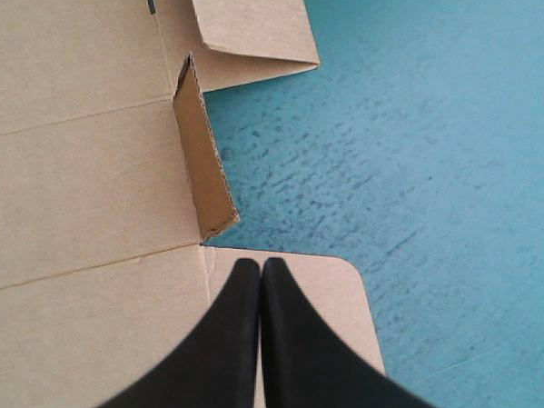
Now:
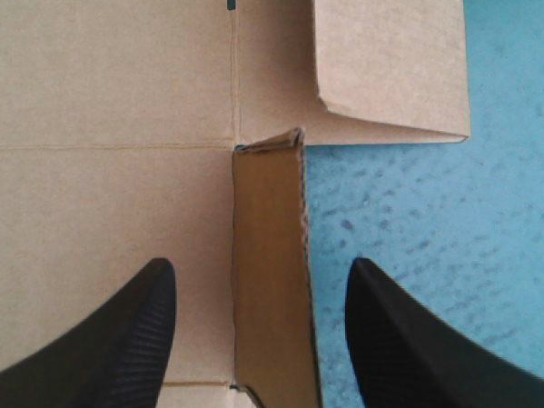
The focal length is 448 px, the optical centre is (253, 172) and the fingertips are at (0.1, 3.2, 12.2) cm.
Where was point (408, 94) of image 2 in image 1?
[264, 39]
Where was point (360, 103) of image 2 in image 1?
[231, 44]
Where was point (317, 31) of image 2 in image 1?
[195, 8]
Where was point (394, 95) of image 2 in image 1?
[254, 40]
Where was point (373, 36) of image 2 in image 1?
[233, 7]
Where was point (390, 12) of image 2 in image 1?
out of view
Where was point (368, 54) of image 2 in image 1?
[231, 17]
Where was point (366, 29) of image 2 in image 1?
[227, 4]
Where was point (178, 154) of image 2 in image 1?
[137, 110]
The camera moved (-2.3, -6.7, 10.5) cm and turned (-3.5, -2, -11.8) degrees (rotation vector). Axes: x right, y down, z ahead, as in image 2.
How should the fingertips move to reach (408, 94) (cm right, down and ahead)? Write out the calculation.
Same point in image 1: (264, 39)
Lens distortion: small
Without the rotation = (264, 39) rotated by (3.5, 2, 11.8) degrees = (310, 15)
Parallax in x = 310 − 408 = -98 px
Pixels from centre = 310 − 253 = 57 px
Depth = (focal length × move right − pixels from centre × move ahead) ÷ parallax = (448 × (-2.3) − 57 × 10.5) ÷ (-98) = (-1030.4 − 598.5) ÷ (-98) = -1628.9 ÷ (-98) = 16.6 cm
Right of the camera = (x − centre x) × depth ÷ focal length = (408 − 253) × 16.6 ÷ 448 = 5.7 cm
Down from the camera = (y − centre y) × depth ÷ focal length = (94 − 172) × 16.6 ÷ 448 = -2.9 cm
Offset = (right, down, depth) − fingertips = (5.7, -2.9, 16.6) − (0.1, 3.2, 12.2) = (5.6, -6.1, 4.4) cm
Is that point where the fingertips would close? no
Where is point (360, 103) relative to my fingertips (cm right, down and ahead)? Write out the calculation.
Same point in image 1: (231, 44)
Lens distortion: small
Without the rotation = (231, 44) rotated by (3.5, 2, 11.8) degrees = (276, 14)
Parallax in y = 14 − 103 = -89 px
Pixels from centre = 14 − 172 = -158 px
Depth = (focal length × move down − pixels from centre × move ahead) ÷ parallax = (448 × (-6.7) − (-158) × 10.5) ÷ (-89) = (-3001.6 − (-1659)) ÷ (-89) = -1342.6 ÷ (-89) = 15.1 cm
Right of the camera = (x − centre x) × depth ÷ focal length = (360 − 253) × 15.1 ÷ 448 = 3.6 cm
Down from the camera = (y − centre y) × depth ÷ focal length = (103 − 172) × 15.1 ÷ 448 = -2.3 cm
Offset = (right, down, depth) − fingertips = (3.6, -2.3, 15.1) − (0.1, 3.2, 12.2) = (3.5, -5.5, 2.9) cm
Is that point where the fingertips would close? no
